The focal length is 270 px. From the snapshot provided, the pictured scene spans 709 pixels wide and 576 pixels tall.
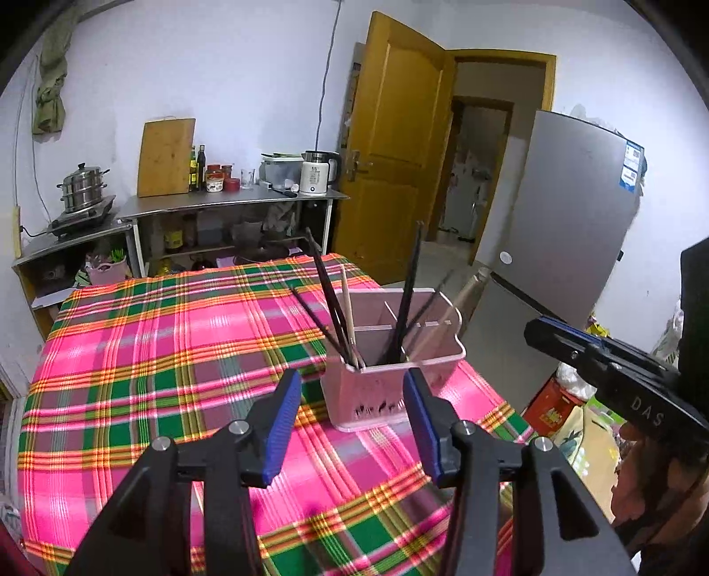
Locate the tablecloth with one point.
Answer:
(155, 354)

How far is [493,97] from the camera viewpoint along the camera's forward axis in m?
2.006

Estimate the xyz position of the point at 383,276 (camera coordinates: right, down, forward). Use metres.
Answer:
(0.261, -0.216, 2.096)

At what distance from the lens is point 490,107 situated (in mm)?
2188

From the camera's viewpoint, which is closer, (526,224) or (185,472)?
(185,472)

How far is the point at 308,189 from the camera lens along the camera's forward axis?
1.286 meters

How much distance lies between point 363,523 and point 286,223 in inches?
62.95

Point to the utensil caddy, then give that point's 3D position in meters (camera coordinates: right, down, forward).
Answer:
[377, 398], at (0.030, 0.104, 0.288)

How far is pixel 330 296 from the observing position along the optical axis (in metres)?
0.236

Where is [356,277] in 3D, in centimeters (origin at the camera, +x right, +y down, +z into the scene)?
(1.5, -6.3, 63.9)

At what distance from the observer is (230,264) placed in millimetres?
1397

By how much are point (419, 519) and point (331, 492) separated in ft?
0.326

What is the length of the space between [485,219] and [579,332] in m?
3.035

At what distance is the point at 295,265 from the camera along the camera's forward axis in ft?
2.150

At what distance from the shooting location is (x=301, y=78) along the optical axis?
4.059ft

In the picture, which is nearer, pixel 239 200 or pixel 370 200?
pixel 239 200

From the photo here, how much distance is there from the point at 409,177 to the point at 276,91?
105.5 cm

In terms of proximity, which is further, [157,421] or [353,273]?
[353,273]

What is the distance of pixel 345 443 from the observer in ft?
0.950
